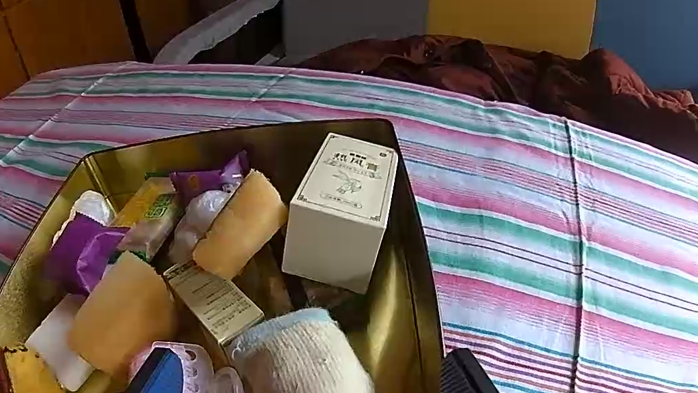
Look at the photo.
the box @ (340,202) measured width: 5 centimeters
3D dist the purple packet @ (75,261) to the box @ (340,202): 18 centimeters
